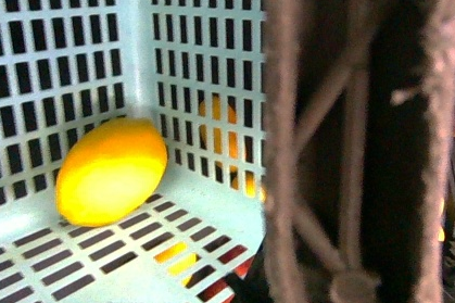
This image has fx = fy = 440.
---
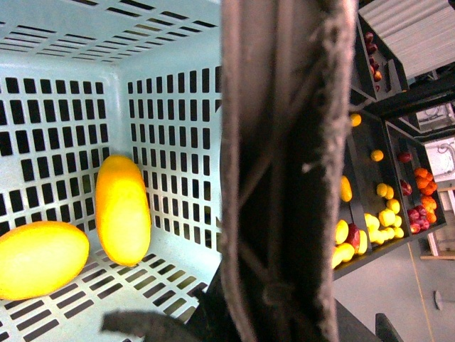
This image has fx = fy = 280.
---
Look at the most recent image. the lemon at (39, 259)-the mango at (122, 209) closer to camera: the lemon
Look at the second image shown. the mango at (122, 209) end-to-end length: 0.113m
